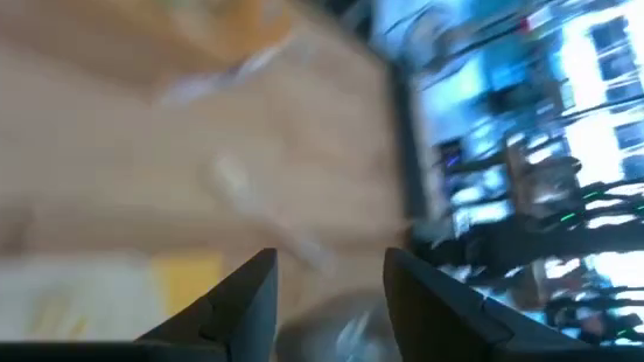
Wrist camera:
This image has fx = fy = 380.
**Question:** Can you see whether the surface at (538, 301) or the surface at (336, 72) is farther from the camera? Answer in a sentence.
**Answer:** Out of the surface at (538, 301) and the surface at (336, 72), the one further from the camera is the surface at (538, 301).

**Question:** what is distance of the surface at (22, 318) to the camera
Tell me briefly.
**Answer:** The surface at (22, 318) is at a depth of 21.0 cm.

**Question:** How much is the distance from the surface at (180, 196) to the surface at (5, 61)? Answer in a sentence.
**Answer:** The distance separating the surface at (180, 196) and the surface at (5, 61) is roughly 14.8 cm.

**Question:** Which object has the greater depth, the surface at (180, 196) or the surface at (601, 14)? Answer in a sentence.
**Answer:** Of the surface at (180, 196) and the surface at (601, 14), the more distant from the viewpoint is the surface at (601, 14).

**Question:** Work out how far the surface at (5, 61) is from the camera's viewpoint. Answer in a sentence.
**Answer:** In camera coordinates, the surface at (5, 61) has a depth of 23.3 cm.

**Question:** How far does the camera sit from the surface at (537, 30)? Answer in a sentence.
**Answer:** The image puts the surface at (537, 30) at a depth of 343.2 cm.

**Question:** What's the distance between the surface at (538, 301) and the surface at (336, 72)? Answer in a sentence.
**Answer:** Measured point to point, the surface at (538, 301) and the surface at (336, 72) are 163.6 cm apart.

